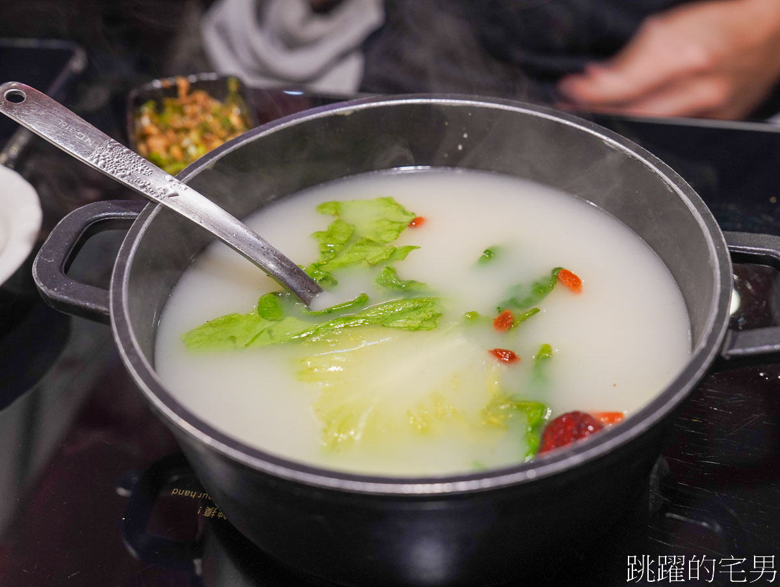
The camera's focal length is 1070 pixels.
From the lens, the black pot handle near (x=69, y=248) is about 43.8 cm away.
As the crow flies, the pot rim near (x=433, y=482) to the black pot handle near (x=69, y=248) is 18.9 cm.
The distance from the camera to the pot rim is 34.7 cm.
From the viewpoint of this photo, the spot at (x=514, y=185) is 55.4 cm away.
